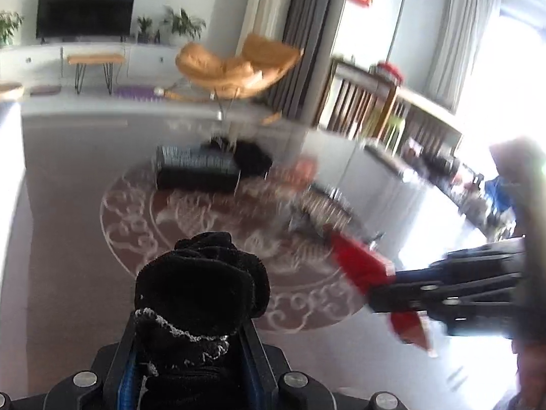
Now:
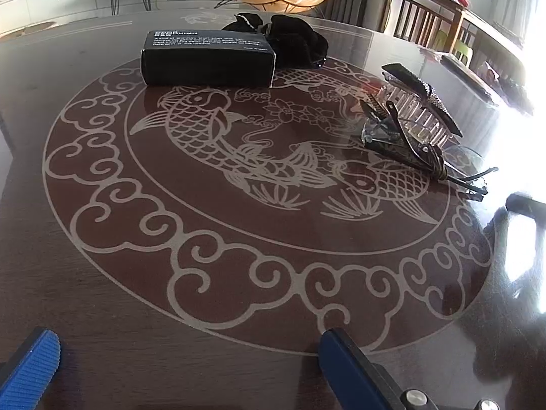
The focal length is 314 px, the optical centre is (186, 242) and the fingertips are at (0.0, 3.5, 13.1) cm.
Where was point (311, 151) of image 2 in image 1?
[260, 235]
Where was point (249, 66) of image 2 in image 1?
[222, 180]
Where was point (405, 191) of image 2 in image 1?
[315, 256]
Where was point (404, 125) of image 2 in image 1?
[315, 218]
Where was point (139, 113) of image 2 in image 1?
[157, 207]
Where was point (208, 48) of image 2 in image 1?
[199, 169]
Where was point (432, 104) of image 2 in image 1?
[335, 203]
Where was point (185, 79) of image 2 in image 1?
[182, 185]
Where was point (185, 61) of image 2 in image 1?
[183, 175]
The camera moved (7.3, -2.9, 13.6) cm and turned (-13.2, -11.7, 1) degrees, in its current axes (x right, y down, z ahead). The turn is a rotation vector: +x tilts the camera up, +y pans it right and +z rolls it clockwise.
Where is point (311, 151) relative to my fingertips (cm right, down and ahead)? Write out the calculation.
Match in image 1: (260, 235)
Lens distortion: too large to triangulate
Estimated depth: about 18.9 cm
Right of the camera: about 8.3 cm
Down from the camera: about -6.0 cm
From the fingertips = (right, down, depth) - fingertips = (8.3, -6.0, 18.9) - (0.0, 3.5, 13.1) = (8.3, -9.5, 5.8) cm
Would closing now pinch that exact spot? no
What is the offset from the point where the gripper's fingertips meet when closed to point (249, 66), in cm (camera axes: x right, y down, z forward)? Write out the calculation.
Match in image 1: (222, 180)
Lens distortion: too large to triangulate
Estimated depth: about 22.0 cm
Right of the camera: about 5.0 cm
Down from the camera: about -14.2 cm
From the fingertips = (right, down, depth) - fingertips = (5.0, -14.2, 22.0) - (0.0, 3.5, 13.1) = (5.0, -17.7, 8.9) cm
Would closing now pinch that exact spot? no
